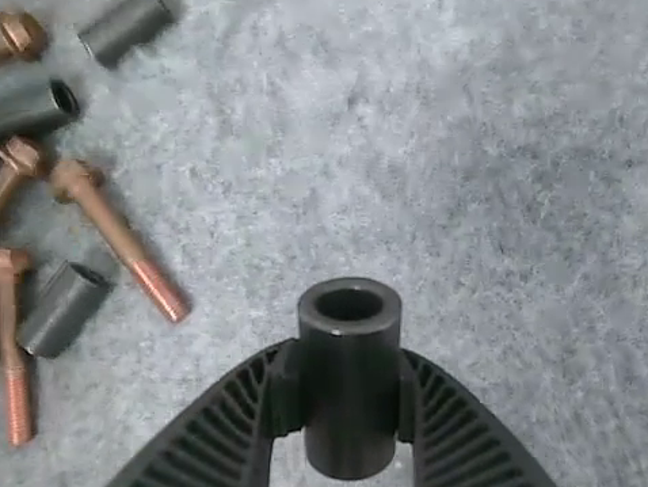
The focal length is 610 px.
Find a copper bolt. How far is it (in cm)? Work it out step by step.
Pixel: (75, 179)
Endpoints: (57, 164), (185, 301)
Apparent size = sqrt((185 - 57)^2 + (301 - 164)^2) = 187 px
Actual size: about 7.1 cm
Distance = focal length * actual size / apparent size = 610 * 7.1 / 187 = 23.2 cm
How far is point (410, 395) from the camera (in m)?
0.120
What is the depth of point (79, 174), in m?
0.237
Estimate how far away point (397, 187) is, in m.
0.239
